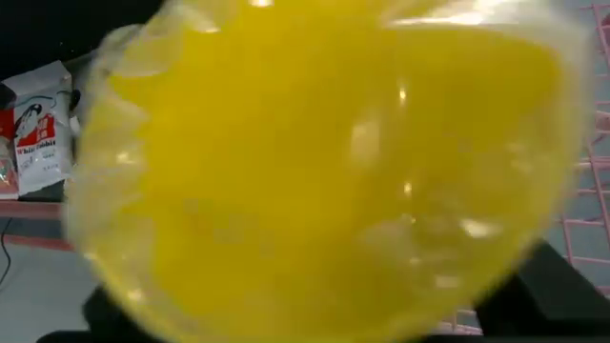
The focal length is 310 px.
Not the pixel distance, the real one: how far is the spot at pixel (33, 112) from the spot at pixel (31, 60), in mm?
Around 196 millimeters.
Not the pixel distance, the real one: how far is the spot at pixel (77, 270) from the spot at pixel (53, 25), in mm?
Around 935 millimeters.
Not the pixel distance, the real one: how far is the spot at pixel (138, 16) from the spot at pixel (27, 256), in mm?
Around 1285 millimeters.
Estimate depth: the spot at pixel (31, 60). In mm, please.
Around 649 millimeters.
Which of the two, the spot at pixel (138, 16) or the spot at pixel (77, 270), is further from the camera?
The spot at pixel (77, 270).
From the camera's point of view, which is nearer: the spot at pixel (53, 25) or the spot at pixel (27, 256)?
The spot at pixel (53, 25).
The spot at pixel (33, 112) — depth, in mm?
Around 541 millimeters.
distance camera the spot at pixel (65, 55)
In mm, please.
Around 617 millimeters.
